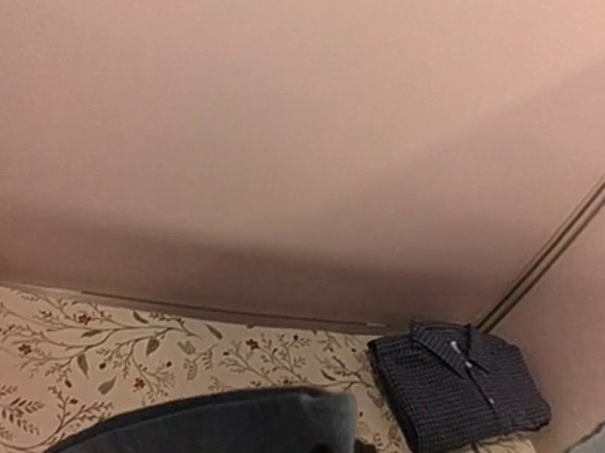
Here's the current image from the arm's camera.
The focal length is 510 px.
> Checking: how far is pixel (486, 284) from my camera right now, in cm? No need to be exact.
92 centimetres
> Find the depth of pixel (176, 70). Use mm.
479 millimetres
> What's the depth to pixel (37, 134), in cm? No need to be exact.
48 centimetres
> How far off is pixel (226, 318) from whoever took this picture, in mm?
722 millimetres
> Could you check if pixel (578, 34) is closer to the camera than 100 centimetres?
yes
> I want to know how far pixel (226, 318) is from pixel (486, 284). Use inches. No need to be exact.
20 inches
